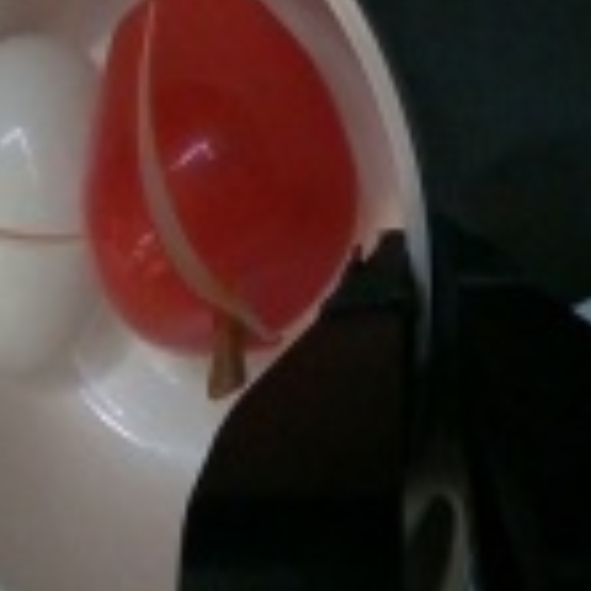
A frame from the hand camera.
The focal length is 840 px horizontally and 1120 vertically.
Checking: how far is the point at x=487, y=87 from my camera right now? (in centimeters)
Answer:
24.5
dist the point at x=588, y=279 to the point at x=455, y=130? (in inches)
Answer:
2.1
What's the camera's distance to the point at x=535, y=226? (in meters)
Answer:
0.248
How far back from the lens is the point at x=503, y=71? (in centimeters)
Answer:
24.4
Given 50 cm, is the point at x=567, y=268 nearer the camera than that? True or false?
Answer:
true
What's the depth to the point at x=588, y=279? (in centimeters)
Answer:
24.8
